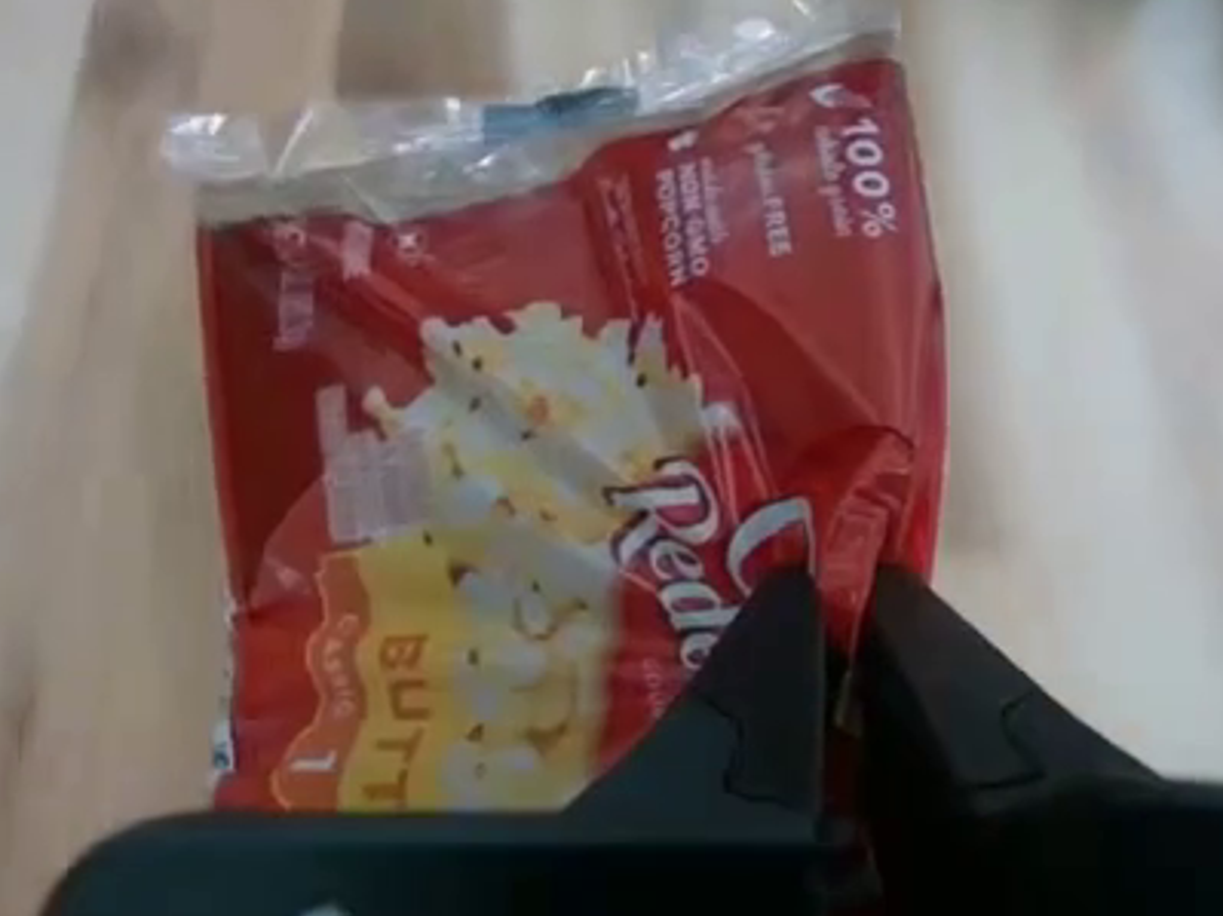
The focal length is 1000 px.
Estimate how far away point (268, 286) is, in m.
0.14
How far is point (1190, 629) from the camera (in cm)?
27.0
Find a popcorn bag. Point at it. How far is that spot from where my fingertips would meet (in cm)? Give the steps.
Where the fingertips would meet: at (817, 612), depth ≈ 10.9 cm
Popcorn bag: at (571, 304), depth ≈ 13.7 cm
Ahead = object depth − fingertip depth = 13.7 − 10.9 = 2.8 cm
Right of the fingertips ≈ -3.1 cm
Down from the fingertips ≈ -3.8 cm
Distance = √(ahead² + right² + down²) = √(2.8² + (-3.1)² + (-3.8)²) = 5.6 cm
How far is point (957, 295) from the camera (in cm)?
27.0
